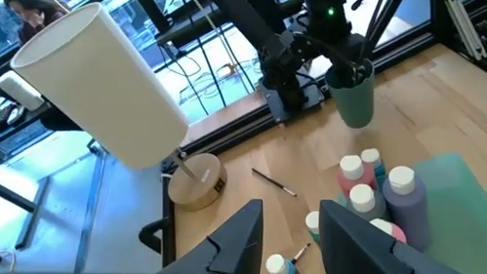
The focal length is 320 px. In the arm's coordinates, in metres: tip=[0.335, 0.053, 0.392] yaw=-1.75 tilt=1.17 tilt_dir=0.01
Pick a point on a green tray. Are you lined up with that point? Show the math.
Green tray: at (477, 246)
Where the gripper would land if it went straight down: below the picture
Offset right in the picture: about 0.137 m
Offset up in the picture: about 0.154 m
Picture right, in the arm's axes = (cos(yaw), sin(yaw)) = (cos(-1.75), sin(-1.75)) = (-0.178, -0.984)
Picture up, in the arm's axes = (-sin(yaw), cos(yaw)) = (0.984, -0.178)
Move = offset right * picture right + offset up * picture up = 0.137 * (-0.178, -0.984) + 0.154 * (0.984, -0.178) = (0.127, -0.162) m
New position = tip + move = (0.335, 0.053) + (0.127, -0.162) = (0.462, -0.109) m
Length of the move = sqrt(0.127^2 + (-0.162)^2) = 0.206 m
Lined up (within 0.02 m)? 0.206 >= 0.02, so no
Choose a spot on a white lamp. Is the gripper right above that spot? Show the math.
White lamp: at (80, 62)
Where the gripper would land if it went straight down: below the picture
Offset right in the picture: about -0.284 m
Offset up in the picture: about 0.334 m
Picture right, in the arm's axes = (cos(yaw), sin(yaw)) = (cos(-1.75), sin(-1.75)) = (-0.178, -0.984)
Picture up, in the arm's axes = (-sin(yaw), cos(yaw)) = (0.984, -0.178)
Move = offset right * picture right + offset up * picture up = -0.284 * (-0.178, -0.984) + 0.334 * (0.984, -0.178) = (0.379, 0.220) m
New position = tip + move = (0.335, 0.053) + (0.379, 0.220) = (0.714, 0.273) m
Length of the move = sqrt(0.379^2 + 0.220^2) = 0.438 m
Lined up (within 0.02 m)? 0.438 >= 0.02, so no
